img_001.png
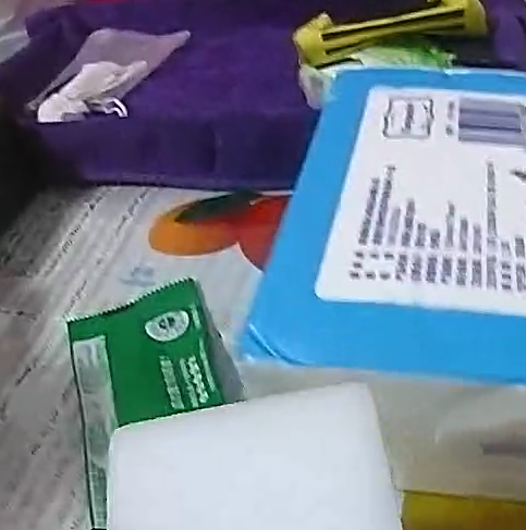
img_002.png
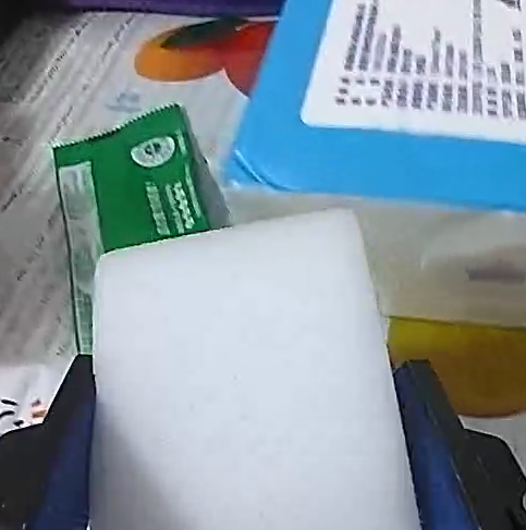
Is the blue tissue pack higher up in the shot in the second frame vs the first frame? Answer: yes
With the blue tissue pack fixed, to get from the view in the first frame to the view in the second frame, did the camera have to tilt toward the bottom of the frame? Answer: yes
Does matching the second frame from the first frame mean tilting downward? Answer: yes
